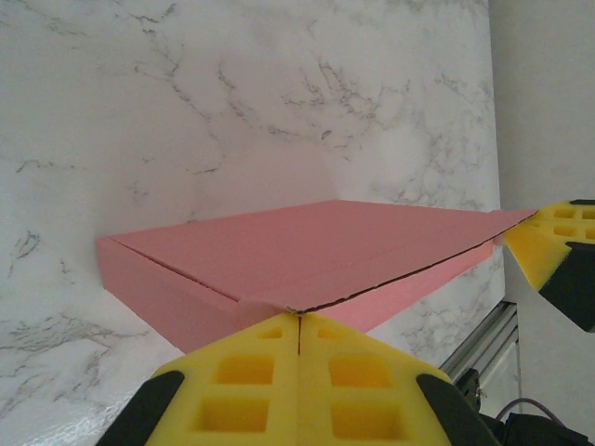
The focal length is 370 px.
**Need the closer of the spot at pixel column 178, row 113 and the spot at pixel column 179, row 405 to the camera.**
the spot at pixel column 179, row 405

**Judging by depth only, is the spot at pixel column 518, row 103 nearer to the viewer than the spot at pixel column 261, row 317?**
nope

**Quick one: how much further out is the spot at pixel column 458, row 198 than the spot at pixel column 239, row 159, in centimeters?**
about 25cm

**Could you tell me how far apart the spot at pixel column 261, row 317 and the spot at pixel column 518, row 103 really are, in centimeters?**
about 67cm

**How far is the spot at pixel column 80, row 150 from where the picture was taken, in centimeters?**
about 19cm

